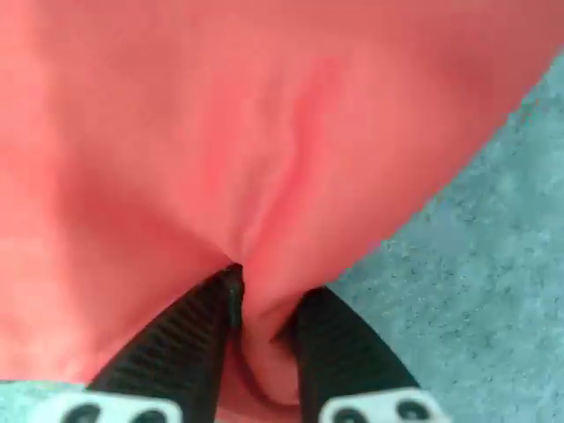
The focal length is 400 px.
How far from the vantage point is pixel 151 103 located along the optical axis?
112 mm

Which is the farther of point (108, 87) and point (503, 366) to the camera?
point (503, 366)

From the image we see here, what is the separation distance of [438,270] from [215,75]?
0.102 m

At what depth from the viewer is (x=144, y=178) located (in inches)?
4.66

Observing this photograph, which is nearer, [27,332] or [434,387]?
[27,332]

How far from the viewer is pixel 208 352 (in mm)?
93

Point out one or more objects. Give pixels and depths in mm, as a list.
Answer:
- red shirt (220, 132): 115 mm

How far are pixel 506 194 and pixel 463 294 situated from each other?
0.041 m

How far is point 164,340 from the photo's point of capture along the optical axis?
9.4cm

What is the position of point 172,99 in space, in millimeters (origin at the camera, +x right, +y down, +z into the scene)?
(-33, -32, 113)

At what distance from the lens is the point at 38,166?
0.378 feet

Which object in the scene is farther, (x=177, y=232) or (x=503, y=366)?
(x=503, y=366)

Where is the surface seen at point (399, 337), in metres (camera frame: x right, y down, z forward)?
(0.043, 0.049, 0.156)

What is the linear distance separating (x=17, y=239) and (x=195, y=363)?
0.074 metres

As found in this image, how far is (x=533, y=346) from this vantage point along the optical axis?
167mm

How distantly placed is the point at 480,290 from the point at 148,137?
0.130 m

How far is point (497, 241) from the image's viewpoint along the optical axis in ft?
0.474

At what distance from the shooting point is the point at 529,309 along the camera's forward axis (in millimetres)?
159
